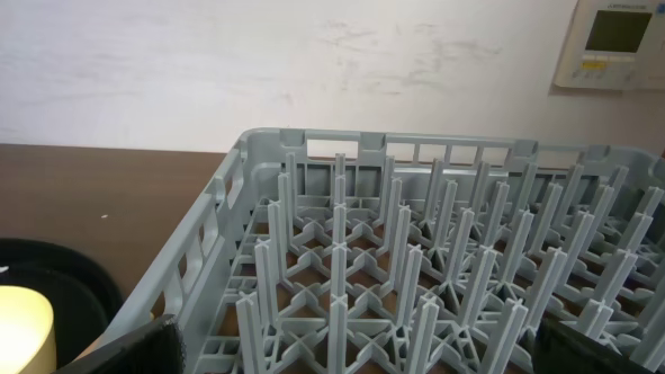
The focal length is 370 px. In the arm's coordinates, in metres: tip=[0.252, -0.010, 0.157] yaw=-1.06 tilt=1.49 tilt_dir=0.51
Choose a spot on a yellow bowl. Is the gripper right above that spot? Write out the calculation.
Yellow bowl: pixel (28, 364)
Where the gripper would land: below the picture
Offset right in the picture ≈ -0.185 m
Offset up in the picture ≈ 0.071 m
Picture right, in the arm's axes = (cos(yaw), sin(yaw)) = (cos(-1.06), sin(-1.06)) = (0.489, -0.872)
Picture up, in the arm's axes = (-sin(yaw), cos(yaw)) = (0.872, 0.489)
Move = offset right × picture right + offset up × picture up = -0.185 × (0.489, -0.872) + 0.071 × (0.872, 0.489) = (-0.029, 0.196) m
New position = tip + move = (0.252, -0.010) + (-0.029, 0.196) = (0.223, 0.186) m
Distance to move = √((-0.029)² + 0.196²) = 0.198 m
Lined up (within 0.02 m)? 0.198 ≥ 0.02, so no
